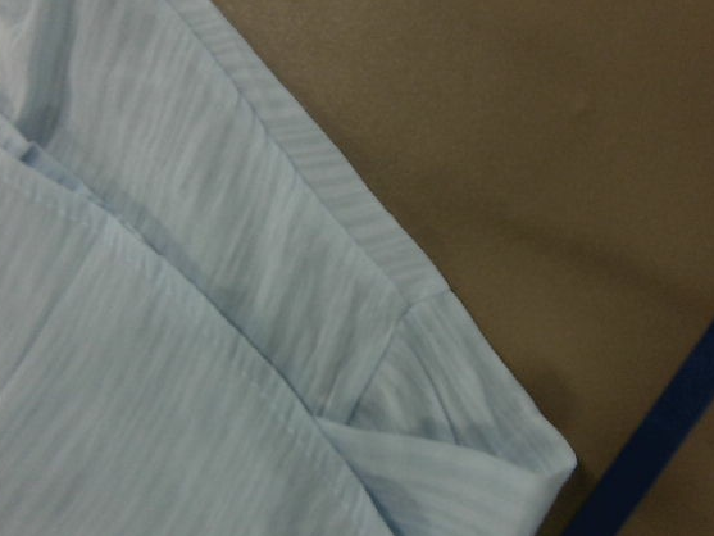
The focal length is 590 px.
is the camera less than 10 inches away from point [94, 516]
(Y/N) Y.
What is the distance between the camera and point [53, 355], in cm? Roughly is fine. About 17 centimeters.
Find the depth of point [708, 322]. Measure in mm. About 137 millimeters.
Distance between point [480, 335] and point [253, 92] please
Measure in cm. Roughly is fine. About 9 centimeters.
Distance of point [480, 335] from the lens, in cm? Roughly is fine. About 15 centimeters.
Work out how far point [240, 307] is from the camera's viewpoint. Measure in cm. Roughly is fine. About 16 centimeters.
